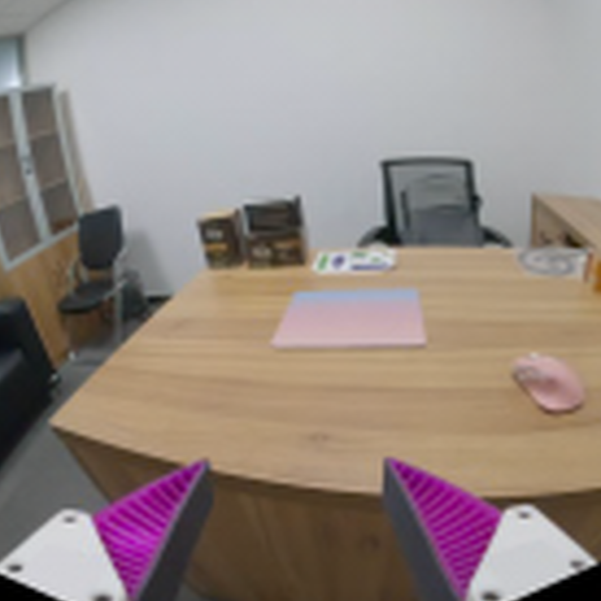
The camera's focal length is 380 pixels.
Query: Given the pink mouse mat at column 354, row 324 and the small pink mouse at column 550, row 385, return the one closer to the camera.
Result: the small pink mouse
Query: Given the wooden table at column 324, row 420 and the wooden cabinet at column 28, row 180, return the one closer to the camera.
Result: the wooden table
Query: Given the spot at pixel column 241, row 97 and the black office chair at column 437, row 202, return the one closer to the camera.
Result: the black office chair at column 437, row 202
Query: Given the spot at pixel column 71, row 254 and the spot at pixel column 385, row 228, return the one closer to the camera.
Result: the spot at pixel column 385, row 228
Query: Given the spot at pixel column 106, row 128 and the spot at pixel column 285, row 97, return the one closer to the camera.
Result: the spot at pixel column 285, row 97
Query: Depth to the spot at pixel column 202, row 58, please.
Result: about 1.83 metres
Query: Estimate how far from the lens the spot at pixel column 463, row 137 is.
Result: about 1.73 metres
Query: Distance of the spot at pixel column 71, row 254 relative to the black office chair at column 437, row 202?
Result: about 2.24 metres
